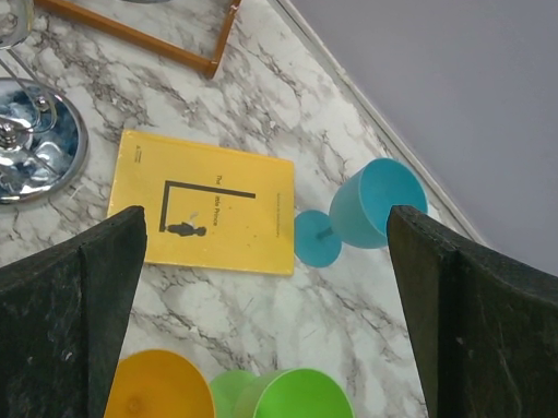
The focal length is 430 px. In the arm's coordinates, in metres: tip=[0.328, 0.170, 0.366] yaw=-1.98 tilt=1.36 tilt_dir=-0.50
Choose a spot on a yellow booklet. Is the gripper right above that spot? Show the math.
Yellow booklet: at (217, 204)
Going straight down, the gripper lands at: (135, 320)
Error right in the image ≈ 0.072 m
Error up in the image ≈ 0.130 m
Image right, in the arm's axes = (cos(yaw), sin(yaw)) = (cos(-1.98), sin(-1.98)) = (-0.398, -0.917)
Image up, in the arm's axes = (-sin(yaw), cos(yaw)) = (0.917, -0.398)
Move = error right × image right + error up × image up = 0.072 × (-0.398, -0.917) + 0.130 × (0.917, -0.398) = (0.091, -0.118) m
Goal = tip + move = (0.328, 0.170) + (0.091, -0.118) = (0.419, 0.052) m
Distance to move = √(0.091² + (-0.118)²) = 0.149 m
Lined up (within 0.02 m)? 0.149 ≥ 0.02, so no
